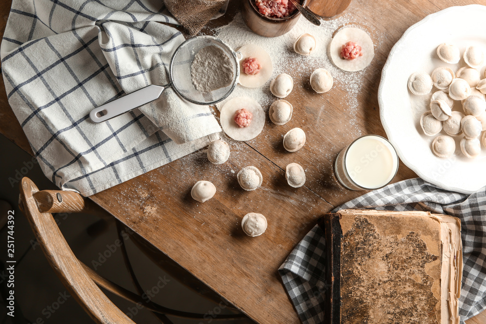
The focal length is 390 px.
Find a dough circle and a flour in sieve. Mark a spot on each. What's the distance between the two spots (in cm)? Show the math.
Dough circle: at (231, 118), depth ≈ 53.5 cm
Flour in sieve: at (211, 69), depth ≈ 51.6 cm
Difference across the image ≈ 6.9 cm
Depth difference = 53.5 - 51.6 = 1.9 cm
Straight-line distance = √(difference across the image² + depth difference²) = √(6.9² + 1.9²) = 7.2 cm
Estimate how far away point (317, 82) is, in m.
0.532
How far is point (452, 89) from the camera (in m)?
0.534
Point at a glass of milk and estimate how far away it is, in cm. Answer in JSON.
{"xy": [366, 163], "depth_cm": 52.3}
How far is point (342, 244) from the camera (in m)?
0.499
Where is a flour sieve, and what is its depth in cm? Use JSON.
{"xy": [175, 80], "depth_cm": 50.6}
